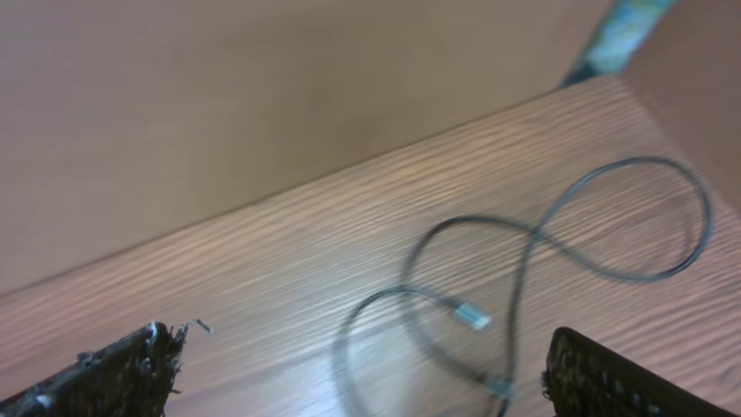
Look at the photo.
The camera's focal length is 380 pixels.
Q1. Sideways move to line up with the small connector seen at (467, 313), please. Answer in inches. Just the number. Count left as positive.
A1. -3.6

Q2. How far does the hand need to go straight ahead to be even with the small connector seen at (467, 313) in inches? Just the number.
A2. 8.0

